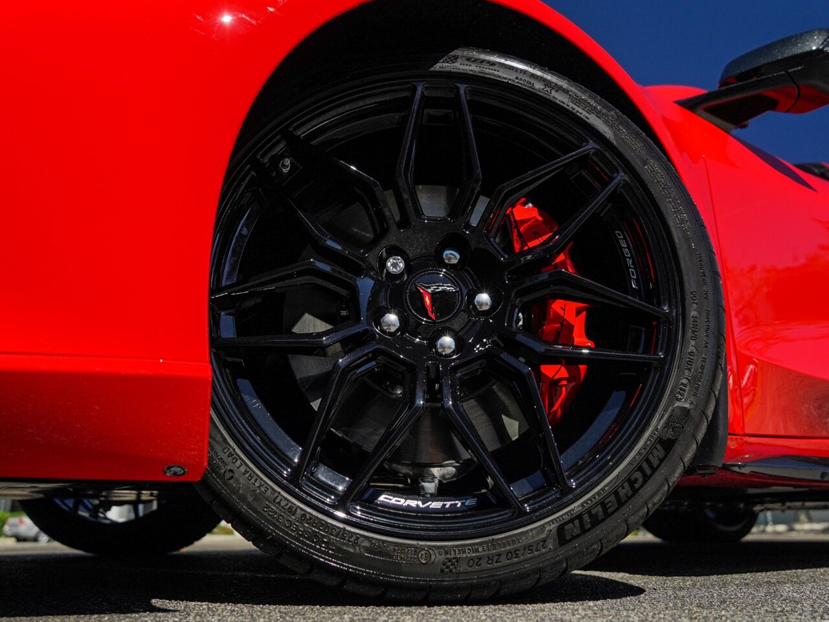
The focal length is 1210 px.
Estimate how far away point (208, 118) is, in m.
1.282
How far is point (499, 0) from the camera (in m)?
1.432
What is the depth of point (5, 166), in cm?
120.6
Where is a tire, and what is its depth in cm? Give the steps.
Pixel: (283, 405)
Edge pixels: (387, 57), (491, 596)
Size in pixels = sqrt((491 - 387)^2 + (596 - 57)^2) = 549 px
Real size ≈ 64.4 cm
Depth = focal length * real size / size in pixels = 1210 * 64.4 / 549 = 141.9 cm
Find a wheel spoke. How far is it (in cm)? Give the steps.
Pixel: (571, 352)
Edge pixels: (502, 336), (660, 363)
Size in pixels = sqrt((660 - 502)^2 + (363 - 336)^2) = 160 px
Real size ≈ 19.2 cm
Depth = focal length * real size / size in pixels = 1210 * 19.2 / 160 = 145.2 cm
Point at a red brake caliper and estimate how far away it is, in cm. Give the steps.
Pixel: (551, 311)
Edge pixels: (524, 198), (566, 409)
Size in pixels = sqrt((566 - 524)^2 + (409 - 198)^2) = 215 px
Real size ≈ 28.1 cm
Depth = focal length * real size / size in pixels = 1210 * 28.1 / 215 = 158.1 cm
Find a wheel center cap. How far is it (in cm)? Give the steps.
Pixel: (434, 297)
Edge pixels: (407, 290), (460, 302)
Size in pixels = sqrt((460 - 407)^2 + (302 - 290)^2) = 54 px
Real size ≈ 6.4 cm
Depth = focal length * real size / size in pixels = 1210 * 6.4 / 54 = 143.4 cm
